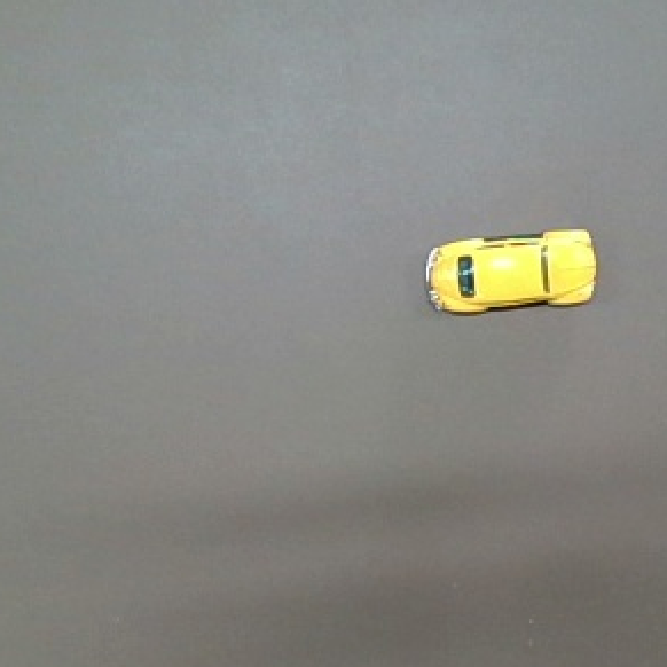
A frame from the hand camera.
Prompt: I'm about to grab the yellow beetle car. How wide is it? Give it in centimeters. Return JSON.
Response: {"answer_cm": 4.5}

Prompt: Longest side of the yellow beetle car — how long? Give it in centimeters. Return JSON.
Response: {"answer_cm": 10.8}

